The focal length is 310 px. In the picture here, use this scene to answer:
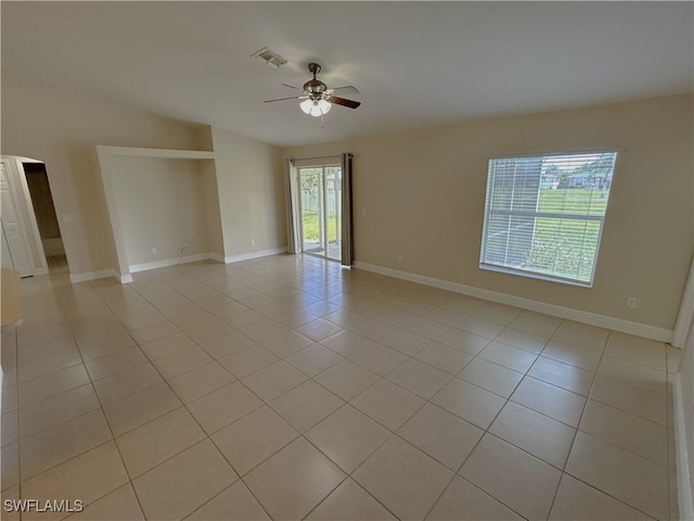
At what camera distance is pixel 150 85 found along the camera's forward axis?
13.4 feet

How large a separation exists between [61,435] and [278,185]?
5.88 m

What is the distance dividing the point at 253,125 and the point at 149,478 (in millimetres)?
5164

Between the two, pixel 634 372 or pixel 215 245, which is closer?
pixel 634 372

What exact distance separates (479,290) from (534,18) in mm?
3204

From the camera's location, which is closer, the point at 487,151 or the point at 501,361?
the point at 501,361

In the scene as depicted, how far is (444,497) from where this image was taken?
5.34ft

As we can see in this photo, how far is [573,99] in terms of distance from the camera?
3.12 metres

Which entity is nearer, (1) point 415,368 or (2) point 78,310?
(1) point 415,368

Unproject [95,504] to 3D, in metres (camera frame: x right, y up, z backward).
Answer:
(-1.32, -1.28, -1.61)

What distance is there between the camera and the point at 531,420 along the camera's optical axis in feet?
7.06

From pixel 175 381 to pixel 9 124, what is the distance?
4.94 m

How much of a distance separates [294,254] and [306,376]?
4.86 m

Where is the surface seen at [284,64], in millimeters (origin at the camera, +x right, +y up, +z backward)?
(-623, 1956, -3061)

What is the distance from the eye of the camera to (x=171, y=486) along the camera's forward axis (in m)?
1.70

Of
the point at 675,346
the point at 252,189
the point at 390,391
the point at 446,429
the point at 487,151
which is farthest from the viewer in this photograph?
the point at 252,189

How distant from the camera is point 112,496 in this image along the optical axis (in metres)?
1.64

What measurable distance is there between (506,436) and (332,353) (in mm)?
1581

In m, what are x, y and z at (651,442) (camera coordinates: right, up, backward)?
(1.94, -1.16, -1.96)

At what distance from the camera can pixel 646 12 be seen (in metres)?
1.92

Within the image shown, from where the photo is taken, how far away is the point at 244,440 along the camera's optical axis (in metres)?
2.00

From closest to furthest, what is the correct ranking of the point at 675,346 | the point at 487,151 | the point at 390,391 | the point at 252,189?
the point at 390,391, the point at 675,346, the point at 487,151, the point at 252,189

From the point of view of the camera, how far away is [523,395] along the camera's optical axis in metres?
2.41
